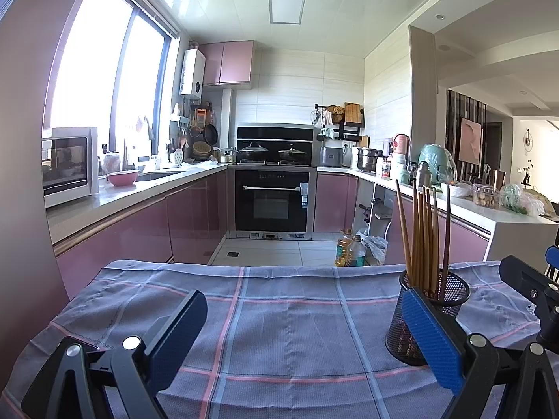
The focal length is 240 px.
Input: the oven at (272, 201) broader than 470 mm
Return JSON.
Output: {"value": true}
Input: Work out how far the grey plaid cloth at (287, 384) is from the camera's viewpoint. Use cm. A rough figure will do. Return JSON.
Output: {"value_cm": 21}
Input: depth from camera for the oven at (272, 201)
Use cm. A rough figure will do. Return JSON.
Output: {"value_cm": 246}
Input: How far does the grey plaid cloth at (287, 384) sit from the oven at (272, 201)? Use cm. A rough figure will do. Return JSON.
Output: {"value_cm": 230}
